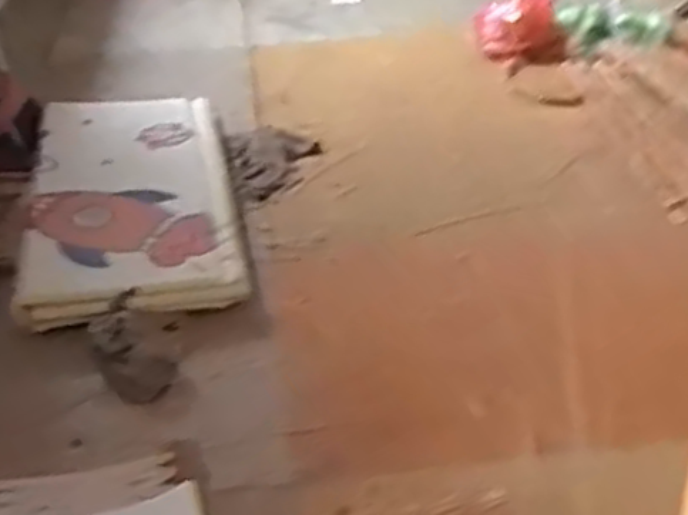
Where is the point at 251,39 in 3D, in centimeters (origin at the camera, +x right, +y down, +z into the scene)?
(-25.1, -59.2, 266.2)

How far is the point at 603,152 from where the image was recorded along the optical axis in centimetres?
201.4

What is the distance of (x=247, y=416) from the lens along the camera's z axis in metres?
1.412

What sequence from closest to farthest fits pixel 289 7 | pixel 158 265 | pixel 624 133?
pixel 158 265, pixel 624 133, pixel 289 7

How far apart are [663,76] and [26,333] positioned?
146.6 cm

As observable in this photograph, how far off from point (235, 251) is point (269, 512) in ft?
1.824

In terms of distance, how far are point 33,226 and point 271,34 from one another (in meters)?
1.217

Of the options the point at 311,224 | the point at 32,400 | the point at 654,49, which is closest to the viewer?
the point at 32,400

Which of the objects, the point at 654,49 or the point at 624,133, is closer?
the point at 624,133

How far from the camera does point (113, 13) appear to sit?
250.7 cm

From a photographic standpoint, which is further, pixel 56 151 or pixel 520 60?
pixel 520 60

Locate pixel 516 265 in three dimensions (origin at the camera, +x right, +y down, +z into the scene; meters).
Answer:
(0.297, 0.014, 1.692)

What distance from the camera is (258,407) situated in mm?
1423

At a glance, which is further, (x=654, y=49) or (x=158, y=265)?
(x=654, y=49)

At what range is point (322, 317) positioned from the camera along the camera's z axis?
162.0 cm

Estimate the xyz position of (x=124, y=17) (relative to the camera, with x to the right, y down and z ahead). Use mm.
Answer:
(-571, -625, 2564)

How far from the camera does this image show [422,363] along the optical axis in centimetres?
149.1

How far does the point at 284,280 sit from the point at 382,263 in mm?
176

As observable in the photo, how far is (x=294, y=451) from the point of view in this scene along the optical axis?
134.7 cm

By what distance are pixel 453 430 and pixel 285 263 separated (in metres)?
0.520

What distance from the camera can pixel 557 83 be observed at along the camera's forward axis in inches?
90.75

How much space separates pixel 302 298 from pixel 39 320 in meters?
0.430

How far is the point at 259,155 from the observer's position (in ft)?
6.594
